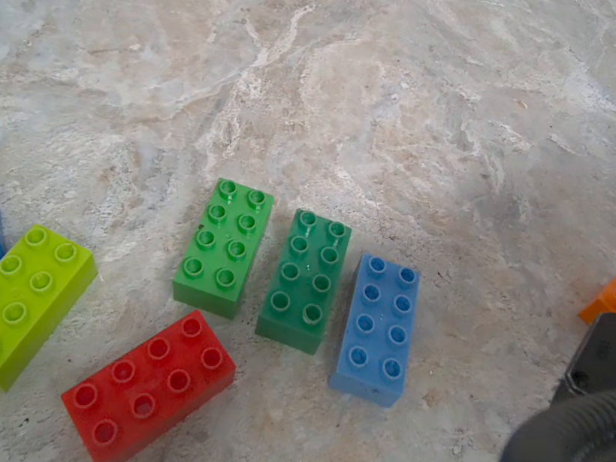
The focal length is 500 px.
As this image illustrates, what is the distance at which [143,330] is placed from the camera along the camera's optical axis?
0.236m

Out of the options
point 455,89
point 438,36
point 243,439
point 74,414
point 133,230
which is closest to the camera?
point 74,414

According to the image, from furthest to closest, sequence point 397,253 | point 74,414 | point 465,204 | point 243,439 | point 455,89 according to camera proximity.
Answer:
1. point 455,89
2. point 465,204
3. point 397,253
4. point 243,439
5. point 74,414

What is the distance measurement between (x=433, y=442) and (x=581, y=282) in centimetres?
13.6

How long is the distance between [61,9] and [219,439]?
0.292 meters

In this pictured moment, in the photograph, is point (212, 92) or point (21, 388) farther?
point (212, 92)

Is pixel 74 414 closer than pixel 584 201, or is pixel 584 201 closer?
pixel 74 414

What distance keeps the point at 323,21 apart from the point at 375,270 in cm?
22.0

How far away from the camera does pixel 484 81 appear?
38.2 centimetres

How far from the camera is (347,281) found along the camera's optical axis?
268 mm

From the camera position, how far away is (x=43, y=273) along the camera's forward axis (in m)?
0.219

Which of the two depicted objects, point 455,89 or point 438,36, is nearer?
point 455,89

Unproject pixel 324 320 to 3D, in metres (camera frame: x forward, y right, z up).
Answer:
(0.234, 0.007, -0.039)

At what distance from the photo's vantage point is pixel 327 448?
222 mm

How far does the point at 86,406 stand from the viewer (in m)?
0.194

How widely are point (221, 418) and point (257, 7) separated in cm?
28.8

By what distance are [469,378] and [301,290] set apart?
0.092 meters

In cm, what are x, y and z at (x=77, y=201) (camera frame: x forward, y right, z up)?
(26.6, -12.2, 1.5)

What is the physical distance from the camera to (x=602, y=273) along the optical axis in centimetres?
30.1

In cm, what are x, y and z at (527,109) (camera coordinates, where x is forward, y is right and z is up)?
(37.2, 16.4, 8.5)

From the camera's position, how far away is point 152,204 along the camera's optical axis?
0.273 meters

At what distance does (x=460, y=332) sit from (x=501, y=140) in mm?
149

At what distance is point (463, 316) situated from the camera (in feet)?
0.878
